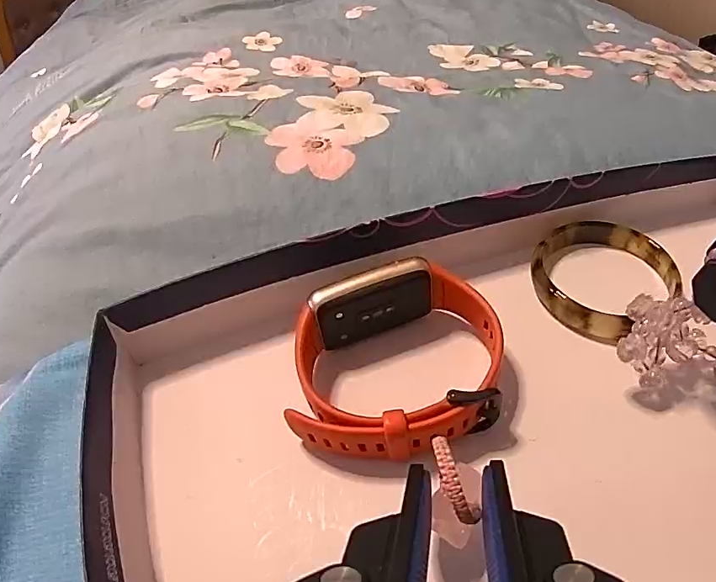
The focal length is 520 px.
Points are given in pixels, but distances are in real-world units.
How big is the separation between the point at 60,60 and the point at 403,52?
3.039ft

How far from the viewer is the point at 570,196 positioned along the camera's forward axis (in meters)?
0.200

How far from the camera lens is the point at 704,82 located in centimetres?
58.9

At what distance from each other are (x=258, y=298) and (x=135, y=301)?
0.152 feet

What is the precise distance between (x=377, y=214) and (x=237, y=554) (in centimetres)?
27.7

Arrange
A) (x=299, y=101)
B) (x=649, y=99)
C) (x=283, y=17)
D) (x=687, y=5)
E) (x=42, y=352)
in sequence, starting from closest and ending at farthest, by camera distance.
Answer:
(x=42, y=352) → (x=299, y=101) → (x=649, y=99) → (x=283, y=17) → (x=687, y=5)

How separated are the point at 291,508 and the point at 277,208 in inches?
10.39

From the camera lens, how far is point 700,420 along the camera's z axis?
140 millimetres

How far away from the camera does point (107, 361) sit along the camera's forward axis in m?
0.166

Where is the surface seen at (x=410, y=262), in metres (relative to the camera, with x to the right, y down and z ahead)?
(0.017, -0.009, 0.173)

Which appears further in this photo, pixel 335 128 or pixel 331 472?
pixel 335 128

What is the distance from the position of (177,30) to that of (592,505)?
946 mm

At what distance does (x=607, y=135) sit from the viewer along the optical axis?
43.3 centimetres

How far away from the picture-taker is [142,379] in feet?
0.603

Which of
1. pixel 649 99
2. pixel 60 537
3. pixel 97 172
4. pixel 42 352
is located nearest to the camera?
pixel 60 537

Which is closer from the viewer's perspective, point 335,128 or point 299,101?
point 335,128

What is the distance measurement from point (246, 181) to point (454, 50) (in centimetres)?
48.6

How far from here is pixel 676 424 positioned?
0.141 metres

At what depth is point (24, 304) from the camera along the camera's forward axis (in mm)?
333

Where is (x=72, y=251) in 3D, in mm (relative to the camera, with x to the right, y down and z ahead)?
(-222, -36, 358)

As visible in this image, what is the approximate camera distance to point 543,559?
78 millimetres

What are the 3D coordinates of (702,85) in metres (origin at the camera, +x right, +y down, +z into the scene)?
(0.470, -0.314, 0.580)

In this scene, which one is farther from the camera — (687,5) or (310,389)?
(687,5)
